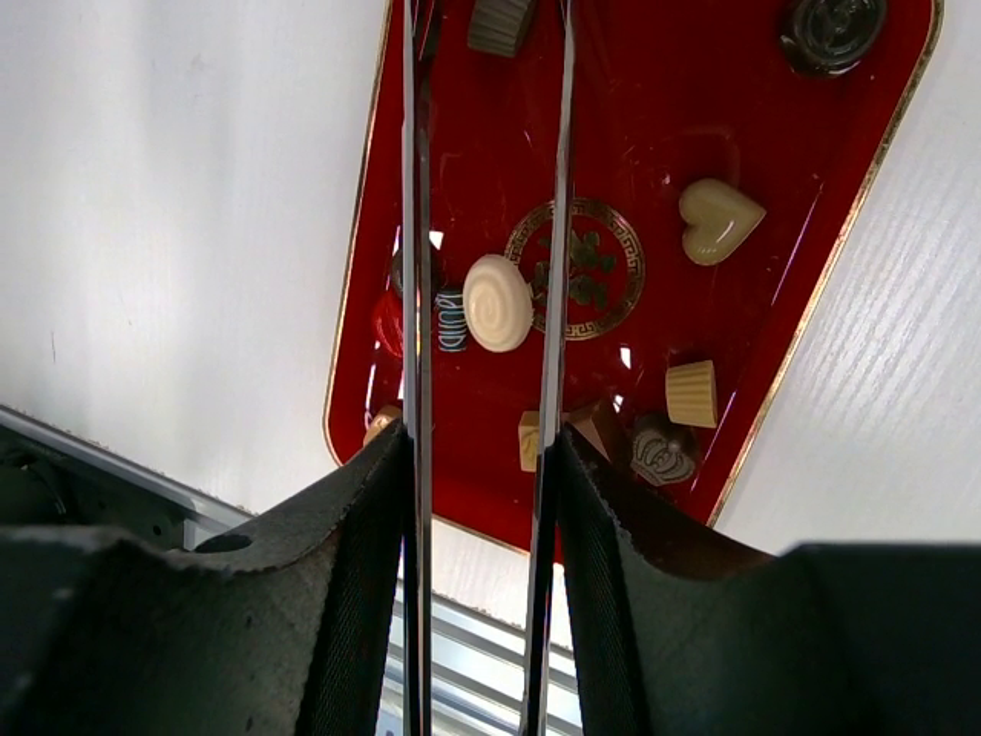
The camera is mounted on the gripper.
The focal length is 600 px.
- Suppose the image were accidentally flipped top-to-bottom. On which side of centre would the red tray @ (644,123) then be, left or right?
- right
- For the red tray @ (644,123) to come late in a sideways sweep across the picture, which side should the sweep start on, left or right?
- left
